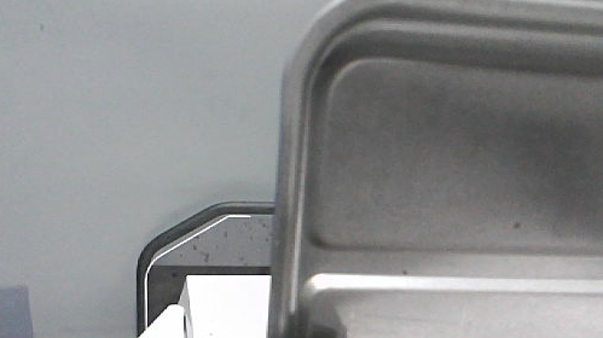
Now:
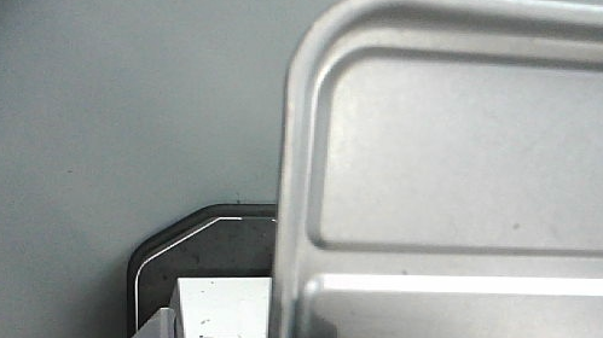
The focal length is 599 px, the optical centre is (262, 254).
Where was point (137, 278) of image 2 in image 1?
[146, 276]
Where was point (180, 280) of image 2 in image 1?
[189, 278]
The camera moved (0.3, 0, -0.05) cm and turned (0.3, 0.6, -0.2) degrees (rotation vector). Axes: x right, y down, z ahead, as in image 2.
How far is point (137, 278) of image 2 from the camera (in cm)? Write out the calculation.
In image 1: (146, 276)
Lens distortion: small
Without the rotation = (146, 276) rotated by (-0.3, -0.6, 0.2) degrees = (139, 279)
Parallax in x = 139 - 137 = 2 px, too small to triangulate
Estimated depth ≈ 85.6 cm
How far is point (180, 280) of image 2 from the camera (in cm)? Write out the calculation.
In image 1: (189, 278)
Lens distortion: small
Without the rotation = (189, 278) rotated by (-0.3, -0.6, 0.2) degrees = (183, 281)
Parallax in x = 183 - 180 = 3 px, too small to triangulate
Estimated depth ≈ 85.0 cm
